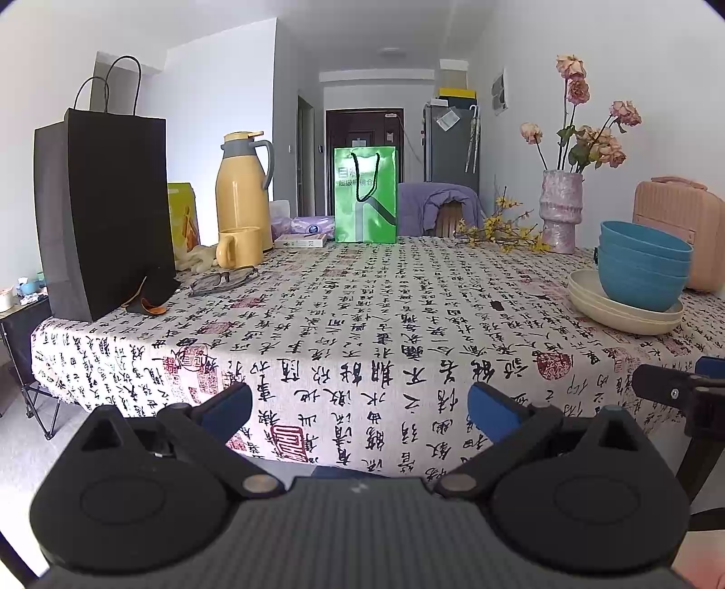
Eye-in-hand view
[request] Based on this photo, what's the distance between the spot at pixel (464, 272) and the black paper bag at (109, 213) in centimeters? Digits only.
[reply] 62.9
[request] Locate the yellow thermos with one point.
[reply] (243, 190)
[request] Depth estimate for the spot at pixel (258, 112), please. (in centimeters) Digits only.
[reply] 269.6
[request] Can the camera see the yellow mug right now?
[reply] yes
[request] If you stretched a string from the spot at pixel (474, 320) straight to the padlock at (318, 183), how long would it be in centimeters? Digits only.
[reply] no padlock in this image
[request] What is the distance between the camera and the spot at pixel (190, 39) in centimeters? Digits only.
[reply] 242.6
